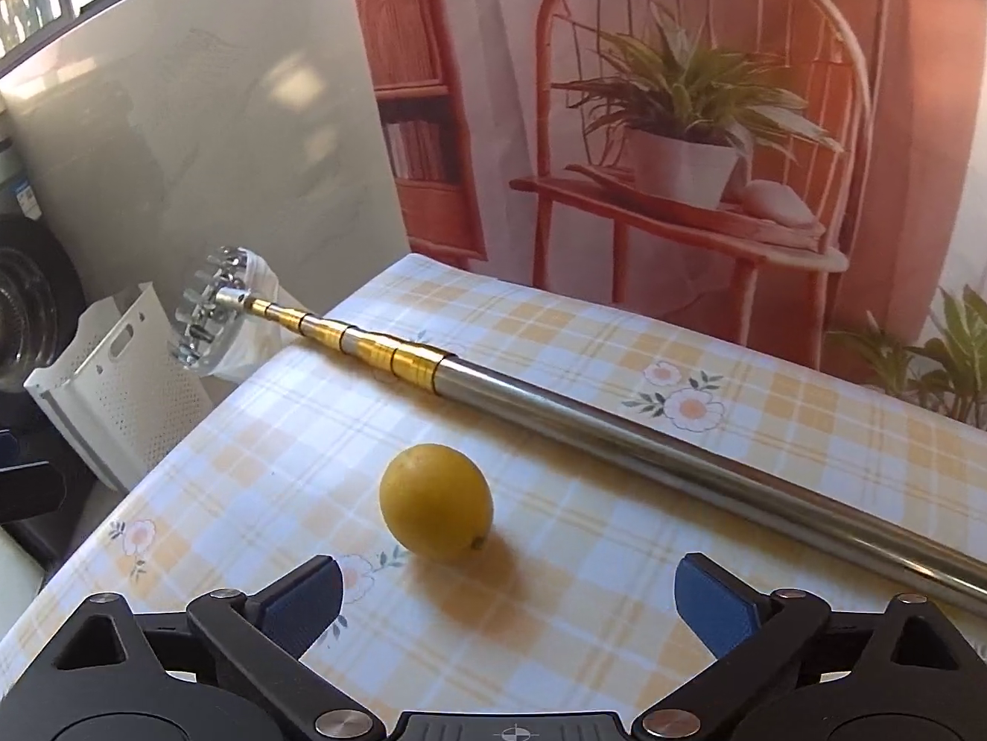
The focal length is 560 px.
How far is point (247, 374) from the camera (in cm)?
58.0
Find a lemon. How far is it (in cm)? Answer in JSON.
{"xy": [437, 502], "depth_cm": 25.9}
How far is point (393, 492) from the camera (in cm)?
26.6
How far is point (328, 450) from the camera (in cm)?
35.7
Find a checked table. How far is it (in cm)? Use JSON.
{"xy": [609, 579], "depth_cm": 26.9}
